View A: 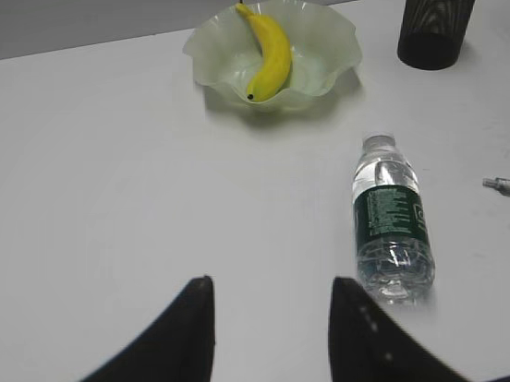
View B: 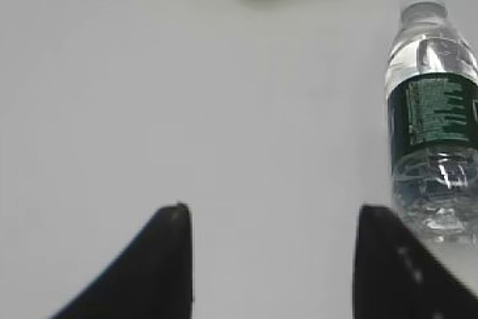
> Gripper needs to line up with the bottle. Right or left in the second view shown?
right
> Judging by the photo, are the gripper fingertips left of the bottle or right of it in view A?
left
